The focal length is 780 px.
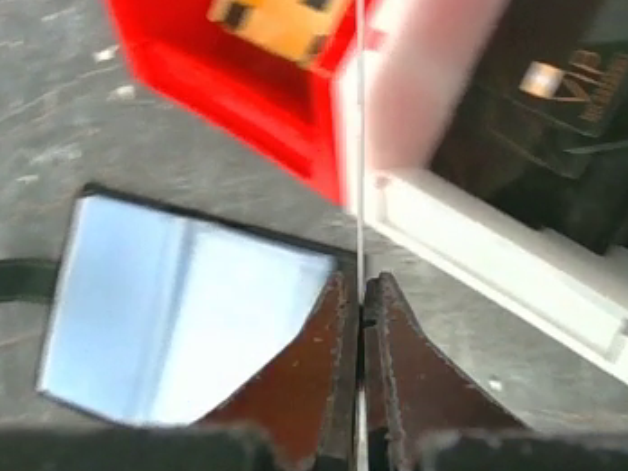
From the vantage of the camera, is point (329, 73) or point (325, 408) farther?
point (329, 73)

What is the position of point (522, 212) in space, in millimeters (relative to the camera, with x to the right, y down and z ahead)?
(72, -8, 265)

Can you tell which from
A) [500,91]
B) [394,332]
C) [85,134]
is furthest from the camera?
[85,134]

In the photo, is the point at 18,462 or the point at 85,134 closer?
the point at 18,462

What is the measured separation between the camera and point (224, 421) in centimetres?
8.2

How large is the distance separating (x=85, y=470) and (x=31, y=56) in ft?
1.36

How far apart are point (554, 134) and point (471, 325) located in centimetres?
7.8

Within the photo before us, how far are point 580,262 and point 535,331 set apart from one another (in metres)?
0.04

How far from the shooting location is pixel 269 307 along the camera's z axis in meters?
0.32

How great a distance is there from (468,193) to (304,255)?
0.243ft

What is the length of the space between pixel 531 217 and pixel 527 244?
0.86 inches

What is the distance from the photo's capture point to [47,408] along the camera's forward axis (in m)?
0.39

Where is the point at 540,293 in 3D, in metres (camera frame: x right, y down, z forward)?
(0.071, 0.018, 0.239)

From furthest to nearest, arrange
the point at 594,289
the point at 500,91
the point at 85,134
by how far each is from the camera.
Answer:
the point at 85,134
the point at 500,91
the point at 594,289

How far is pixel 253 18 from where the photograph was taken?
0.32 metres

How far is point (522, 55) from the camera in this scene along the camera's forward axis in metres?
0.27

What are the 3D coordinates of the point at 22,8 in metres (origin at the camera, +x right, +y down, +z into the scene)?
(-0.153, -0.121, 0.419)

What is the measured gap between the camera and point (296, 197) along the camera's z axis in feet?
1.08

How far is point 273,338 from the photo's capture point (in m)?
0.32

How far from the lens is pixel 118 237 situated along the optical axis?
364 millimetres

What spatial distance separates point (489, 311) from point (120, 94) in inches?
8.21

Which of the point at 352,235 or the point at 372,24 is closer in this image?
the point at 372,24

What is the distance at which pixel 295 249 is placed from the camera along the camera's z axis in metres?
0.32
